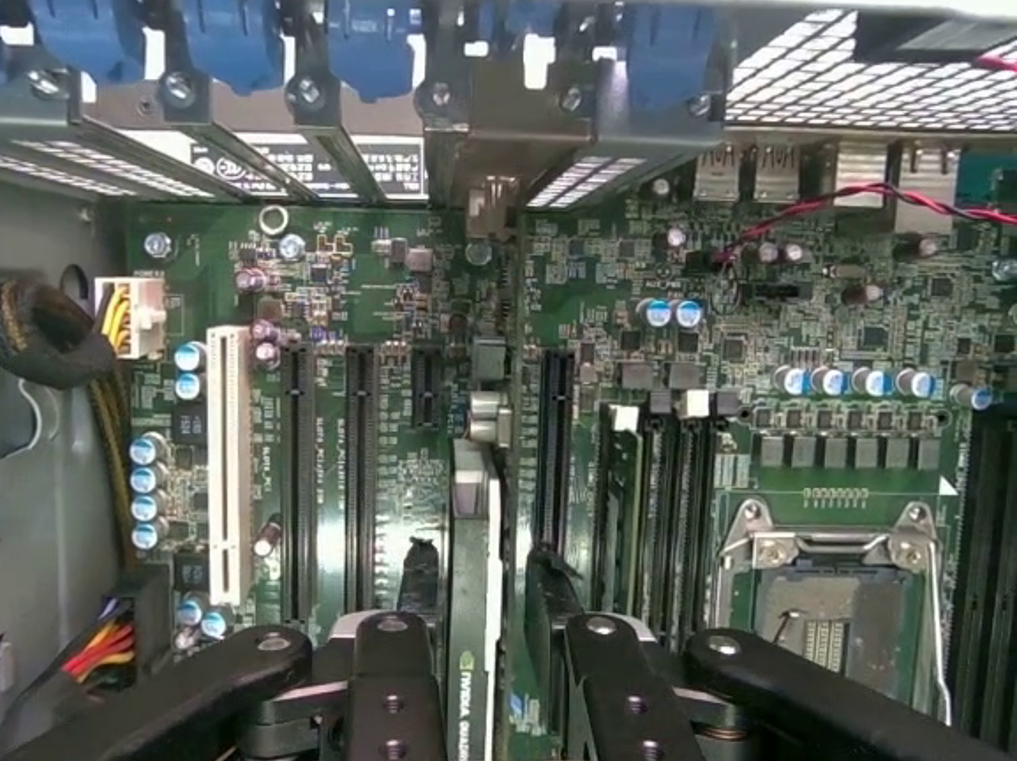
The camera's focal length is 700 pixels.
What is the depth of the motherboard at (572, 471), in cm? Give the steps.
Real size ≈ 27.0 cm
Edge pixels: (137, 492), (968, 453)
Size in pixels = √((968 - 137)² + (492 - 453)²) = 832 px
Distance from the camera = focal length × real size / size in pixels = 700 × 27.0 / 832 = 22.7 cm
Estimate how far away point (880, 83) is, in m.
0.142
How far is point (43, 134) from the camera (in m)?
0.113
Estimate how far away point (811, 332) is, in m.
0.222
